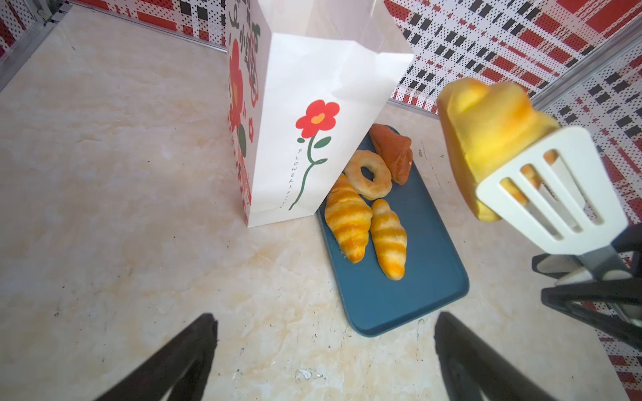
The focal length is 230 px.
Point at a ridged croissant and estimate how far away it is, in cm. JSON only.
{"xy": [348, 212], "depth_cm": 35.5}
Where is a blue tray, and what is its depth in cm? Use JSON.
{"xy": [382, 302], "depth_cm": 35.9}
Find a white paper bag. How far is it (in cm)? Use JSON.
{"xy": [322, 56], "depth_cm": 13.8}
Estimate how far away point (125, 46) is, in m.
0.401
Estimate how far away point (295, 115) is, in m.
0.173
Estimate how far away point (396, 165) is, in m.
0.467
